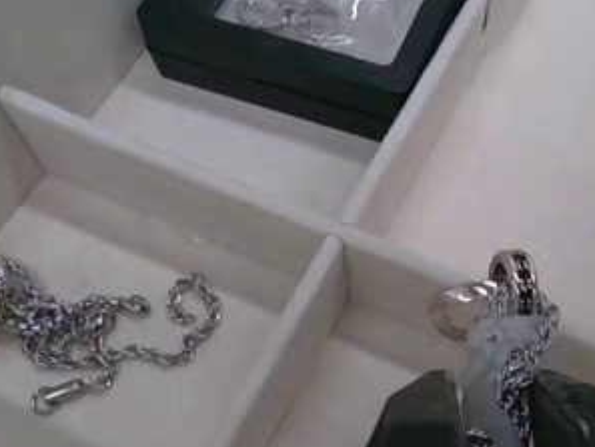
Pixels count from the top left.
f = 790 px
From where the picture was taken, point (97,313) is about 0.17 metres away.
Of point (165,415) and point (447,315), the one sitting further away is point (165,415).
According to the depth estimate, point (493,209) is 0.18 metres from the camera.
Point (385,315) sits 0.16 metres from the camera.
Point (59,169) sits 0.18 metres from the camera.
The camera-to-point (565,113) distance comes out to 0.19 metres.
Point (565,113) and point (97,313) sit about 0.12 metres from each other.
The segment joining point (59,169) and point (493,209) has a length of 0.10 metres.
